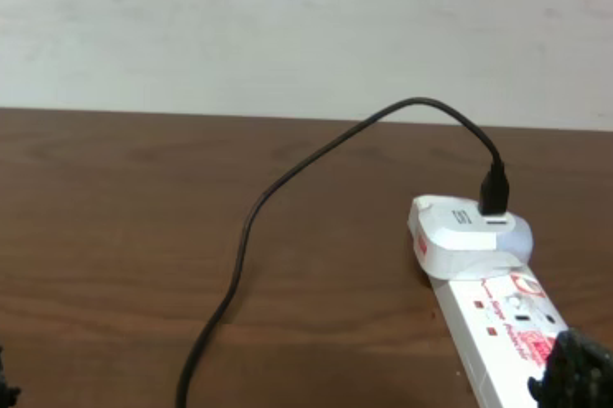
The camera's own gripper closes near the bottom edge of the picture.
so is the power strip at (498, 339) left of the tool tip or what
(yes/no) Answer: no
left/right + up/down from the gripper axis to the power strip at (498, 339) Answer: You'd move 12.7cm to the right and 12.1cm down.
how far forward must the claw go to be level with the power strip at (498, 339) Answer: It's 16.1cm.
